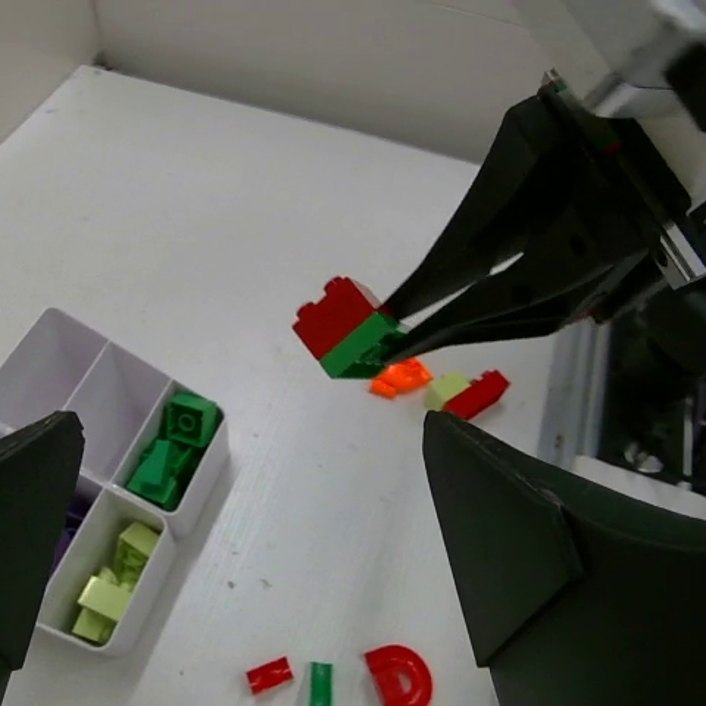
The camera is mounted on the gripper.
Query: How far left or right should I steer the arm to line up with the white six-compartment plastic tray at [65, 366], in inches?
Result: Probably 6.3 in to the left.
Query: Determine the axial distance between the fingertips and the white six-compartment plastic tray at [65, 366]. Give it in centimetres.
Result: Around 21.1 cm forward.
